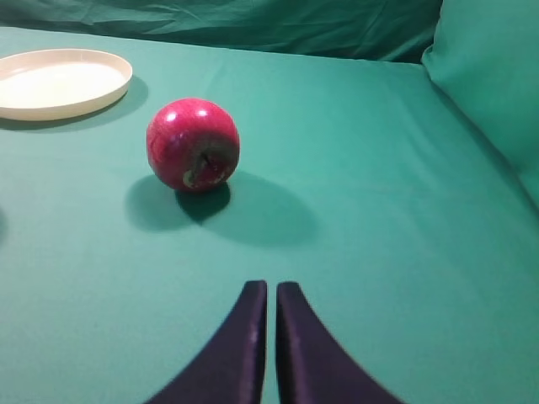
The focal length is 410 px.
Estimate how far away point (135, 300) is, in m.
0.282
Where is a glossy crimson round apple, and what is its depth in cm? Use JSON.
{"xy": [194, 145], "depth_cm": 32.7}
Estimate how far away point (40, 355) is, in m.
0.248
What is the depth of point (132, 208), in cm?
35.6
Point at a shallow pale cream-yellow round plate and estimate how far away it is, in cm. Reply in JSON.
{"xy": [61, 83], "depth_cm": 53.3}
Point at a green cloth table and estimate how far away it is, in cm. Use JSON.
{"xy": [403, 253], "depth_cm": 33.1}
